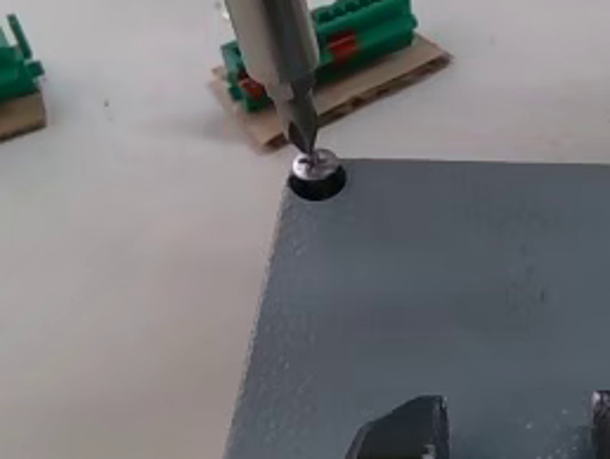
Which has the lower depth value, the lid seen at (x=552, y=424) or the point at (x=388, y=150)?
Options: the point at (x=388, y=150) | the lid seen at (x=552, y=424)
the lid seen at (x=552, y=424)
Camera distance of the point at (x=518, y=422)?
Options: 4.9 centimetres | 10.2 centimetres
10.2 centimetres
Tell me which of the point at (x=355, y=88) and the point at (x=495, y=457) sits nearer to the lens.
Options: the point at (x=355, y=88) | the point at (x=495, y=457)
the point at (x=495, y=457)
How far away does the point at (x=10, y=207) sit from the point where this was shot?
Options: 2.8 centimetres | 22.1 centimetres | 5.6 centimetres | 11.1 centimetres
22.1 centimetres
